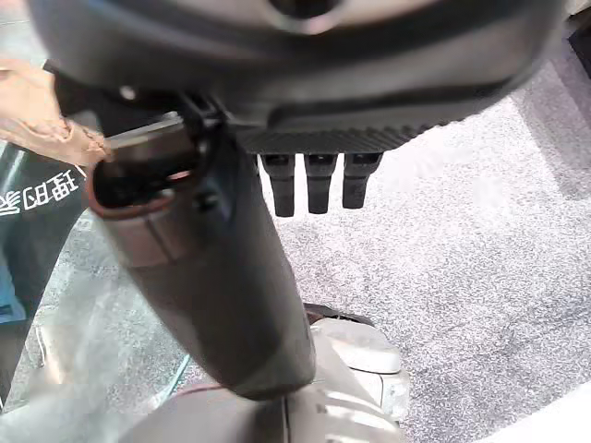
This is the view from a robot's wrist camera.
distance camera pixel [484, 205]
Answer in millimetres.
That's 551 millimetres.
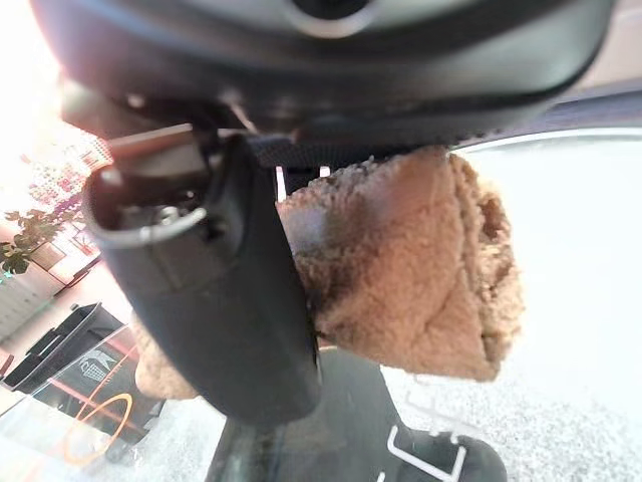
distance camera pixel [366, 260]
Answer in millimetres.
That's 77 millimetres.
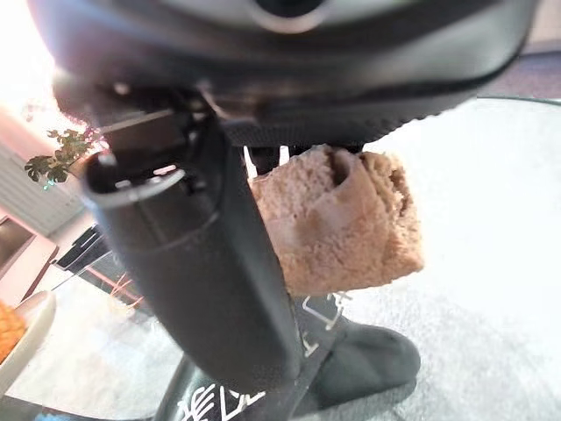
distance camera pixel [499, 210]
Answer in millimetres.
That's 519 millimetres.
